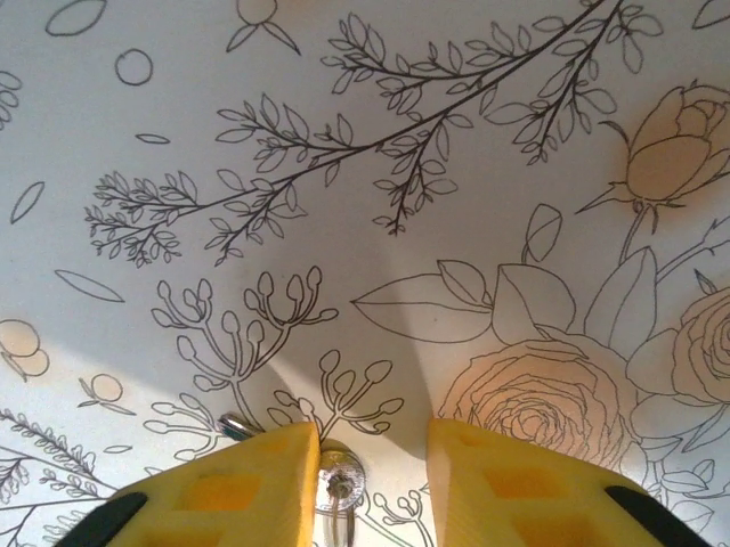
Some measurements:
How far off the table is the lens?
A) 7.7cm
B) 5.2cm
A)
